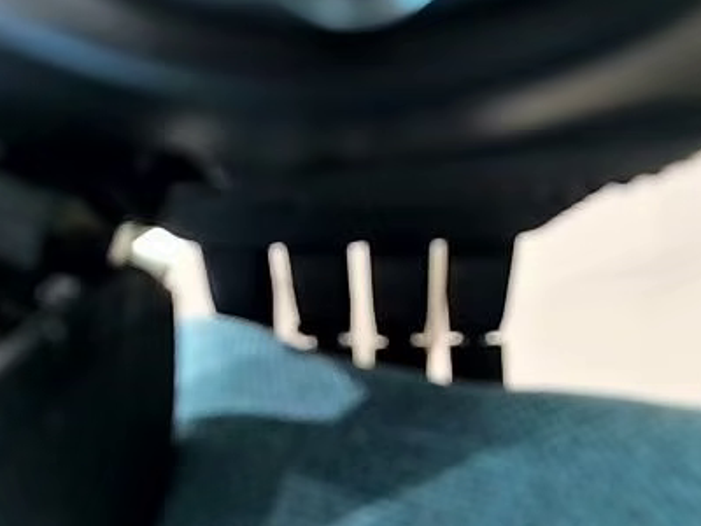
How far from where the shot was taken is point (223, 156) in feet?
0.214

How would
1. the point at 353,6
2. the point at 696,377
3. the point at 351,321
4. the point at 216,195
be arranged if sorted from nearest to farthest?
the point at 353,6 → the point at 216,195 → the point at 351,321 → the point at 696,377

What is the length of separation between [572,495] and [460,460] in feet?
0.063

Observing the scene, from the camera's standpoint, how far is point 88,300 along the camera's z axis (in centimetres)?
6.8

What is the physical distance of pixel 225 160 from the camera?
0.066 m

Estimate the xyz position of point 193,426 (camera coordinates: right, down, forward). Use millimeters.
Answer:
(-30, 31, 99)

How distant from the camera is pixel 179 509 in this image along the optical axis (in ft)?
0.290

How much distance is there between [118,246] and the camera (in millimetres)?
73

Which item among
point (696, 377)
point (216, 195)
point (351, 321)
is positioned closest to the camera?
point (216, 195)

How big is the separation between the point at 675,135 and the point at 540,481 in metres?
0.055

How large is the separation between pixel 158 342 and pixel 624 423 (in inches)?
3.10

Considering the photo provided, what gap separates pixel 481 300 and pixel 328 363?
0.110 ft

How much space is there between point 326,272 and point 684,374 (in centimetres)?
30.0

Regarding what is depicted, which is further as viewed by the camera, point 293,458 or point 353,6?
point 293,458

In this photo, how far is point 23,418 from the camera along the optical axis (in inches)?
2.46

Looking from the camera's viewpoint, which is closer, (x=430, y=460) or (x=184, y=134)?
(x=184, y=134)

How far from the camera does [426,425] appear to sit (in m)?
0.092

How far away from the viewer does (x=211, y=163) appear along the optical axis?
0.220 ft

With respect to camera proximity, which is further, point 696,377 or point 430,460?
point 696,377

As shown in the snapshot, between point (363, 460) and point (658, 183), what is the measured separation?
1.267ft

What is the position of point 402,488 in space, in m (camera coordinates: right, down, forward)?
(0.009, 0.038, 0.084)

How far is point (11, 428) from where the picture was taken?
0.062 metres

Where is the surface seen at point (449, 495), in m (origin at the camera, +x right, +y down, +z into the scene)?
(0.016, 0.039, 0.082)
